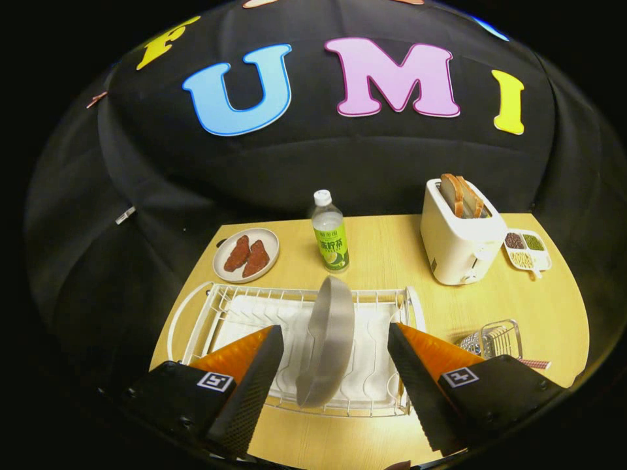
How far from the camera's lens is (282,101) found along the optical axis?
0.45m

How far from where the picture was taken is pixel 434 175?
55.8cm

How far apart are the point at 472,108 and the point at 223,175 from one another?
0.80m

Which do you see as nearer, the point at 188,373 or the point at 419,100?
the point at 188,373

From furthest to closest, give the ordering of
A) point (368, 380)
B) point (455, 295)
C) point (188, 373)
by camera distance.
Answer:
point (455, 295)
point (368, 380)
point (188, 373)

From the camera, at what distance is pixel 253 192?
2.197 ft

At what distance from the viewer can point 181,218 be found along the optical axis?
777 mm

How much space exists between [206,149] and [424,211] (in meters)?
0.66

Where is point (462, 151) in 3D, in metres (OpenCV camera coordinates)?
(0.435, -0.300, 0.482)

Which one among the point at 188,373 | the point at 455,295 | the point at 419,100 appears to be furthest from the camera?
the point at 419,100

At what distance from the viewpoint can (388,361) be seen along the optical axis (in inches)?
10.83

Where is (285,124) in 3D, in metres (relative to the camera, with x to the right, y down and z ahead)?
(-0.082, -0.338, 0.498)

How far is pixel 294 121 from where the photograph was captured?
491mm

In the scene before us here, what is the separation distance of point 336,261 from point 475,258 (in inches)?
10.94

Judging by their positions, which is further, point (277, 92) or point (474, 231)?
point (277, 92)

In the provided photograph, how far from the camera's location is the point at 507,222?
453 millimetres

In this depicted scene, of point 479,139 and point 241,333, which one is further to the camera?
point 479,139

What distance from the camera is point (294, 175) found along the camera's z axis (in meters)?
0.61

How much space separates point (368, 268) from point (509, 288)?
344mm

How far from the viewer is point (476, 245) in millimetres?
278

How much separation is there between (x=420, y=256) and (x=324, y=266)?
230 mm

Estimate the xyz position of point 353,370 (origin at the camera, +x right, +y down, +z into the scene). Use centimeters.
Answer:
(5.8, 25.6, 28.1)

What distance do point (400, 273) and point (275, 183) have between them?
0.46 m
